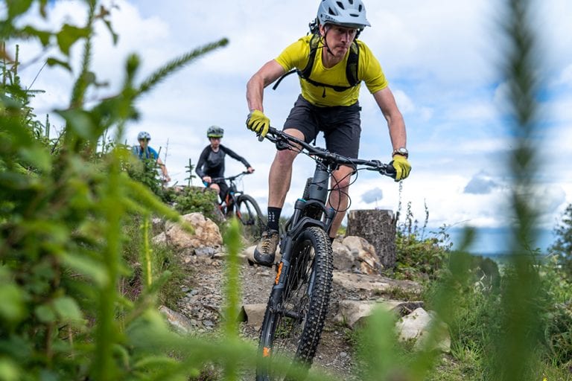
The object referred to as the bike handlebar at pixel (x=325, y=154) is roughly 2.2 feet long.
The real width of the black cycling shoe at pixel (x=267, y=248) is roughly 0.4 feet.
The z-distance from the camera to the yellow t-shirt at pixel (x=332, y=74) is 14.5 feet.
